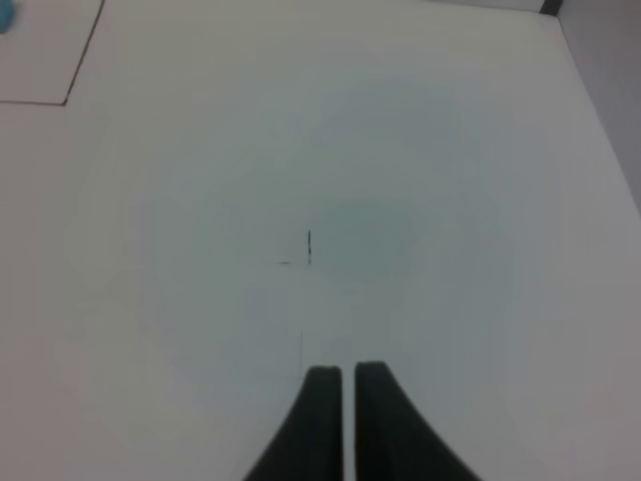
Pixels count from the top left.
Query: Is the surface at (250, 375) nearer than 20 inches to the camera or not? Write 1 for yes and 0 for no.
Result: 1
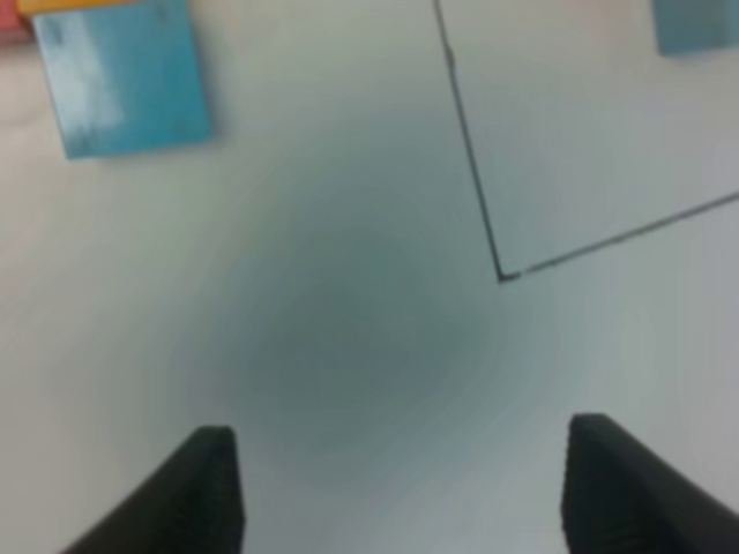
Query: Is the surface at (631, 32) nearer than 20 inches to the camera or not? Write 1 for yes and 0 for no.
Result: 1
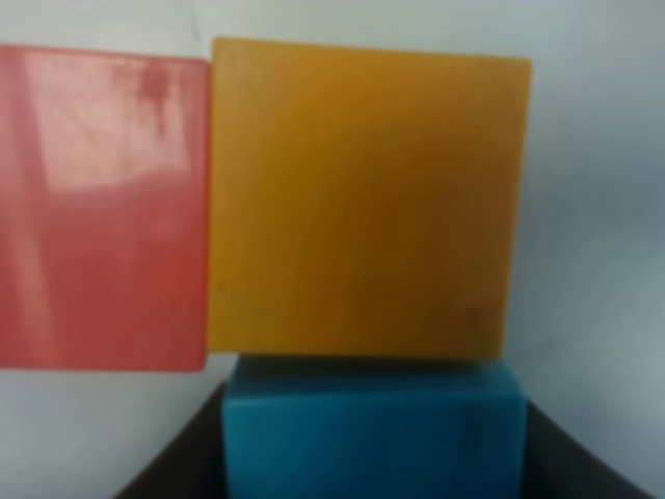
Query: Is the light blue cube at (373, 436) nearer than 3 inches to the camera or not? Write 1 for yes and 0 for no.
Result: 0
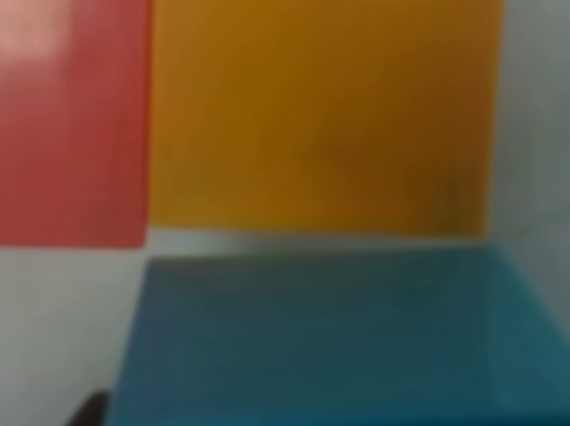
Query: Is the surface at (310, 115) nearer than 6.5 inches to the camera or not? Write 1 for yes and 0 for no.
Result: 1
